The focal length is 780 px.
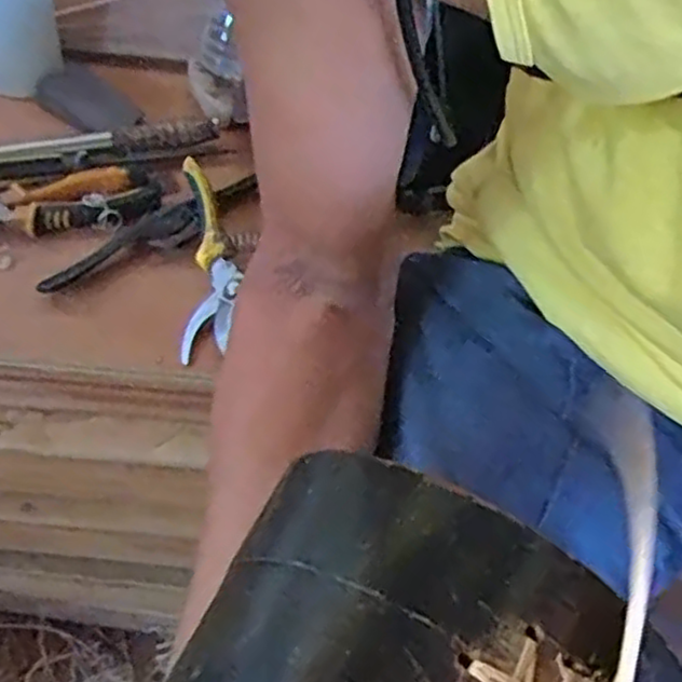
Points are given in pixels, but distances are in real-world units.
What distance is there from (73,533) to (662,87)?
0.495m

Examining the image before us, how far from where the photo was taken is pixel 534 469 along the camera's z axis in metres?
0.396

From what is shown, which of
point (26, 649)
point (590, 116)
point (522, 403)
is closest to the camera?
point (590, 116)

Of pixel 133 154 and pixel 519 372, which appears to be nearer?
pixel 519 372

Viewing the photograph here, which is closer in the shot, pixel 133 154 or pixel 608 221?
pixel 608 221

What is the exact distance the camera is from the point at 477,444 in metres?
0.400

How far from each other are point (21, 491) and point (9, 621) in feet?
0.644

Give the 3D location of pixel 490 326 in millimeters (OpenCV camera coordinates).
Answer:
(79, -8, 416)

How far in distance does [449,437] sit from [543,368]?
5.9 cm

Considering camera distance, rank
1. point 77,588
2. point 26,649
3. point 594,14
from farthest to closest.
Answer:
point 26,649 → point 77,588 → point 594,14

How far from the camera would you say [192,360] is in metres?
0.503

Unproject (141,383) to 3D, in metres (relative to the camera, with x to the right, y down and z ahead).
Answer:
(-0.131, 0.028, 0.508)

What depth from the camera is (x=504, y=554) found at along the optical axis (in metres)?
0.294

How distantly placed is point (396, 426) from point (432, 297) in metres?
0.079

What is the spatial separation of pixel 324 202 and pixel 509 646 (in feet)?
0.628

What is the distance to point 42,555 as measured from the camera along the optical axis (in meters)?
0.586

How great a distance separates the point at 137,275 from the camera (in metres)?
0.537

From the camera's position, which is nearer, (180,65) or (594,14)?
(594,14)

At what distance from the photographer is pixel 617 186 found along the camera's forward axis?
336 mm

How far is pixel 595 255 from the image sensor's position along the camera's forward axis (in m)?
0.361

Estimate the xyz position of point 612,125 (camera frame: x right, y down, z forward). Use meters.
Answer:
(0.115, -0.092, 0.329)

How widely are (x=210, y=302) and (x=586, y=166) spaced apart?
26.2 cm

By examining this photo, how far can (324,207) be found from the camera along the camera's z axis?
34.1 centimetres
